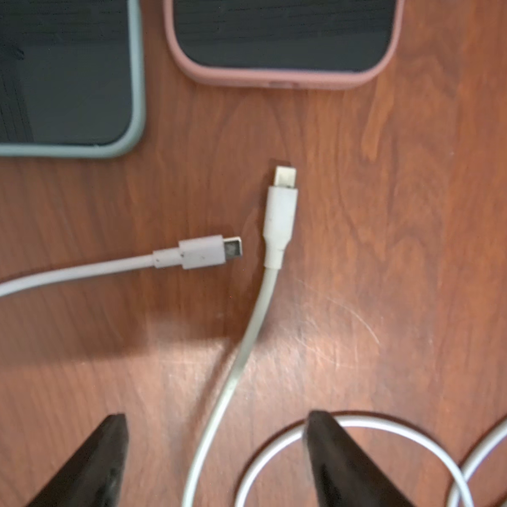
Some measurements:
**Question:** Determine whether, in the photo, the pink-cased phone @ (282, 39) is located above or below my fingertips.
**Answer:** above

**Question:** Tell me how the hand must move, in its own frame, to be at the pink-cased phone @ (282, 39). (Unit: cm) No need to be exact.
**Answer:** 2 to the right, 11 up, 5 forward

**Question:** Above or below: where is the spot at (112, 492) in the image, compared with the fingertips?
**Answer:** below

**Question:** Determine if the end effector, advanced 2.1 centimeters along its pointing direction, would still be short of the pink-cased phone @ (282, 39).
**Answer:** yes

